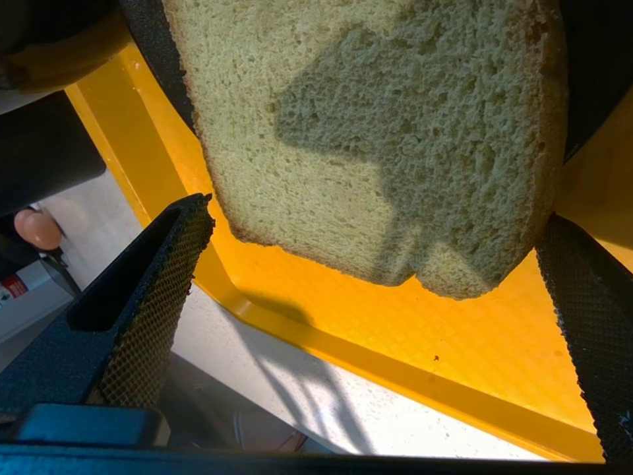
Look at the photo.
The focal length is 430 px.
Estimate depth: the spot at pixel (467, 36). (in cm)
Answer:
Approx. 8.5 cm
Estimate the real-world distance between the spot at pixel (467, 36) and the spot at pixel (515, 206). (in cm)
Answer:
Approx. 3.8 cm
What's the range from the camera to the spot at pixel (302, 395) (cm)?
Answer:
Approx. 35.7 cm
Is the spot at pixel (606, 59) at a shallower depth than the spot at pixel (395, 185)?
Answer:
Yes
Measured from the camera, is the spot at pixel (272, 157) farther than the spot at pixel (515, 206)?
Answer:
Yes
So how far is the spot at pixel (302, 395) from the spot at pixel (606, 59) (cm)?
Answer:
Approx. 32.9 cm
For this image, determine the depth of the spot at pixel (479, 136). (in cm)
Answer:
Approx. 9.3 cm
